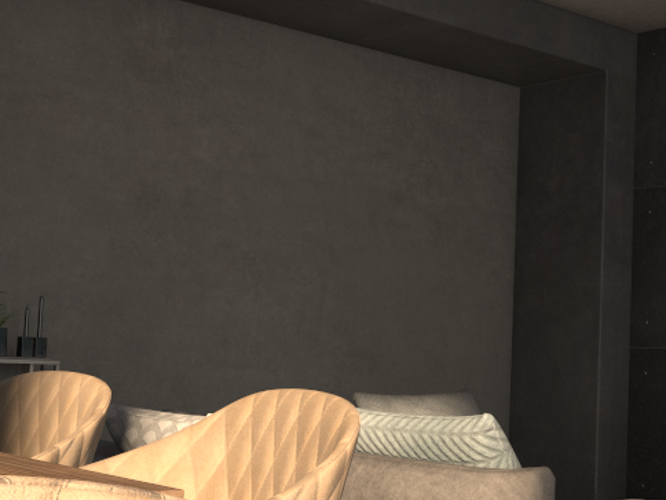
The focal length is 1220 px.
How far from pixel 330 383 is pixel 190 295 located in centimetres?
109

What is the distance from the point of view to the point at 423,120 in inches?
302

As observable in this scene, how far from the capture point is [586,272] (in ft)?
25.1

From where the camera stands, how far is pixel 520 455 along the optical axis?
26.0 feet

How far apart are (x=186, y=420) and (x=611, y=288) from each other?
5.10 m

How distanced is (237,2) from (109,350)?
197 cm

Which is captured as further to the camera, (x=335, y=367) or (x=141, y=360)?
(x=335, y=367)

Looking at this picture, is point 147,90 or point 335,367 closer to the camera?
point 147,90

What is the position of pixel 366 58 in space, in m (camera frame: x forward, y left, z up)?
(7.39, -0.21, 1.16)

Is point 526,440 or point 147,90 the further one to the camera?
point 526,440

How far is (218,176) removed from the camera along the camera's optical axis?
21.9 ft

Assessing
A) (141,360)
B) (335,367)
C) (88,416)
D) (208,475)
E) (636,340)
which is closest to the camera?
(208,475)

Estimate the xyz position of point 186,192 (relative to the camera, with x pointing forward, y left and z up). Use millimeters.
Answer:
(6551, 785, 309)

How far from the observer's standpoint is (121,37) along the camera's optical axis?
635 cm

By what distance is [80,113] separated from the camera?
20.3 feet

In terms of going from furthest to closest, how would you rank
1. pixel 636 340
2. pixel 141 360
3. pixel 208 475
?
pixel 636 340, pixel 141 360, pixel 208 475

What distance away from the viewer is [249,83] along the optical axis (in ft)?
22.4

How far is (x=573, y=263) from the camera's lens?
773cm

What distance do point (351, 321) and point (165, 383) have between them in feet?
4.29

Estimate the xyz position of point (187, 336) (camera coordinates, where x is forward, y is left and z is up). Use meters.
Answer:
(6.52, 0.78, -0.46)

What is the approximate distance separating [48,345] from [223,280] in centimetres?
108

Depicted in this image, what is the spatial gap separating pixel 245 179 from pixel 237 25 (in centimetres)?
86

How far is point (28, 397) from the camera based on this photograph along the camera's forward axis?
6.89 ft
